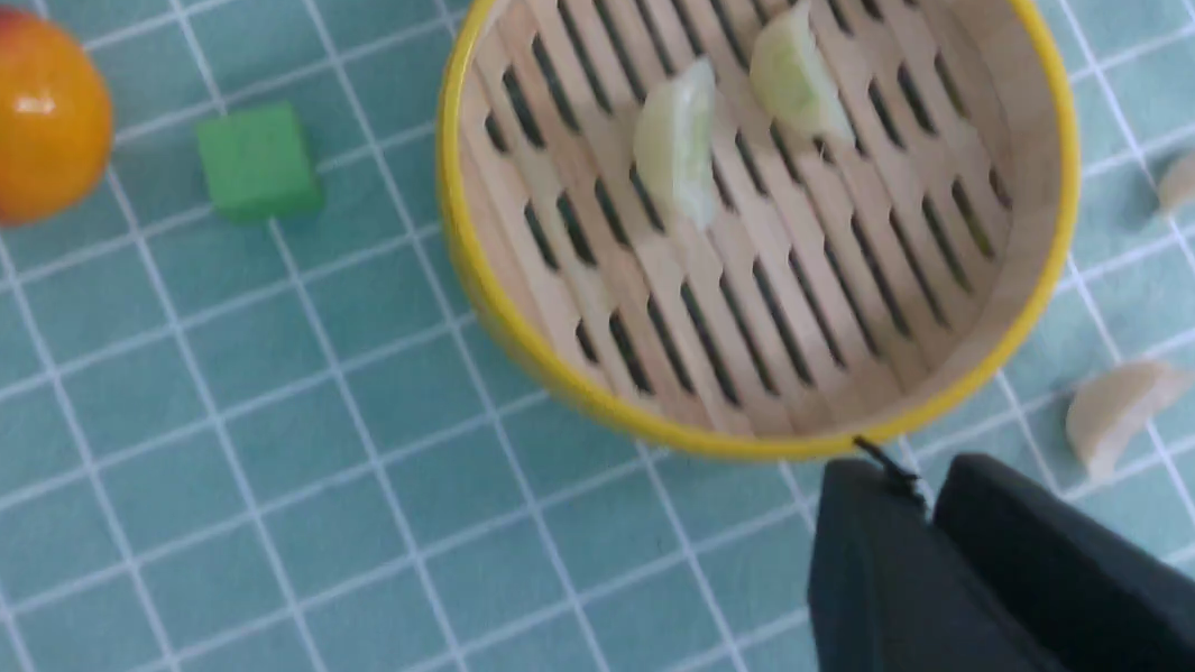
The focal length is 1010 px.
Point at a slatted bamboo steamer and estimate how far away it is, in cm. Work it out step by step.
Location: (450, 190)
Edges: (438, 162), (1079, 162)
Apparent size = 1079 - 438 = 641 px
Physical size ≈ 21.4 cm
Distance = focal length · physical size / apparent size = 1010 · 21.4 / 641 = 33.7 cm
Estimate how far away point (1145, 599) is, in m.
0.089
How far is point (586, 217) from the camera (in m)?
0.362
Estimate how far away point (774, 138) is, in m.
0.376
